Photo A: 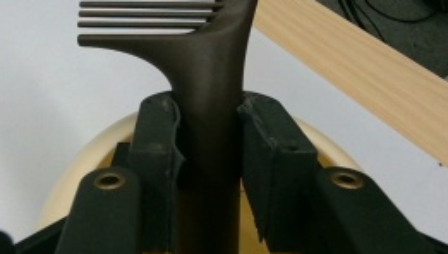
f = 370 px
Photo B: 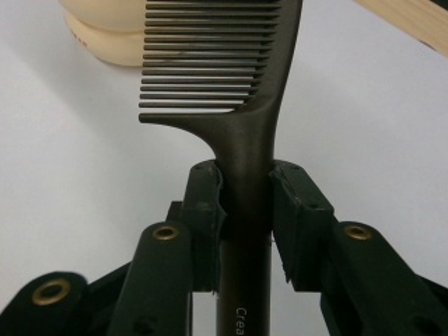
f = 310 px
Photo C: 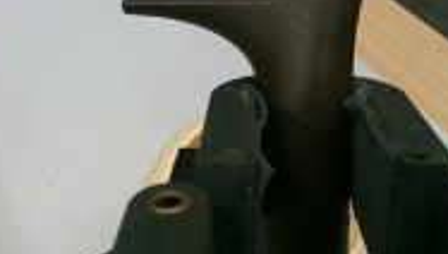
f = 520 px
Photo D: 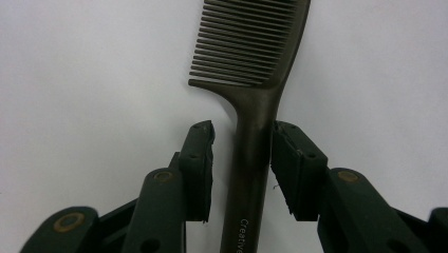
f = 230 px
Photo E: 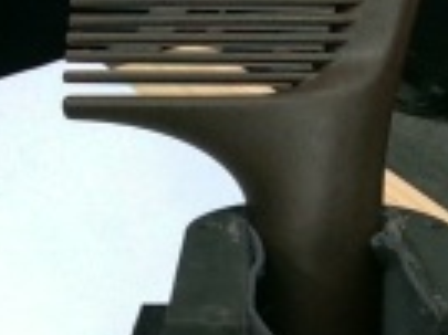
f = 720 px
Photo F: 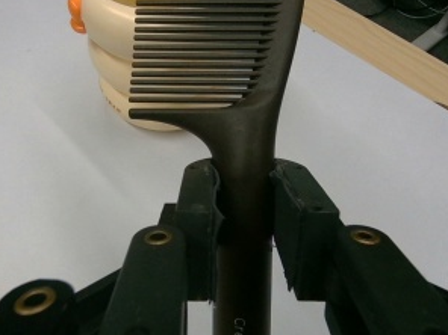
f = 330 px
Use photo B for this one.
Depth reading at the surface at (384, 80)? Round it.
It's 0.24 m away.
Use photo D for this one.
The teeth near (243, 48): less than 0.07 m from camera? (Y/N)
N.
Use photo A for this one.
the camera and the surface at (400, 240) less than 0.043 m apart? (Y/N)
N.
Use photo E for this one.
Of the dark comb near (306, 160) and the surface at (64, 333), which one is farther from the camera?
The more distant is the surface at (64, 333).
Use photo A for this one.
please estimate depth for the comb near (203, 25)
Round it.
Approximately 0.08 m.
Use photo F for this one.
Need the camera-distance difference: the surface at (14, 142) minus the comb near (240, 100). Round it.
By about 0.15 m.
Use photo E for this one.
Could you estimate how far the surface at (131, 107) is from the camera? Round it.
I'd say 0.09 m.
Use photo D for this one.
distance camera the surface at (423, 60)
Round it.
It's roughly 0.13 m from the lens.
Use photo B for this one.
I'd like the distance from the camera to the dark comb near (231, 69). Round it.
About 0.09 m.
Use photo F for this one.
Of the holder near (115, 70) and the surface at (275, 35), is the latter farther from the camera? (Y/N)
N.
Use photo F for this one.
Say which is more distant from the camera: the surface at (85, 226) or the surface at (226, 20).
The surface at (85, 226) is the farther one.
